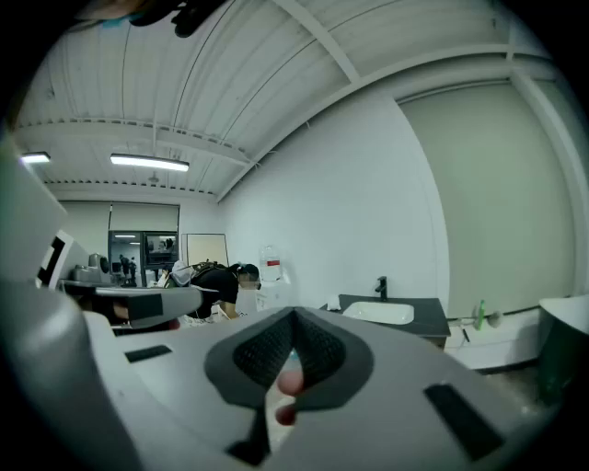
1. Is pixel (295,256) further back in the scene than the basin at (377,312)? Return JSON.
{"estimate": true}
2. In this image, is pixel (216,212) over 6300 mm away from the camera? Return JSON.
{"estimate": false}
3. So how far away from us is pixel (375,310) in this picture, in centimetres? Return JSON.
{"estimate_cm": 85.8}
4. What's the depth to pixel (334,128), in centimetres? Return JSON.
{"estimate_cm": 123.1}
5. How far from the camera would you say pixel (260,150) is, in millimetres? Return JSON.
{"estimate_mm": 1864}
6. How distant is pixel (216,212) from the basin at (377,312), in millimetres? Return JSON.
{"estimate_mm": 3907}
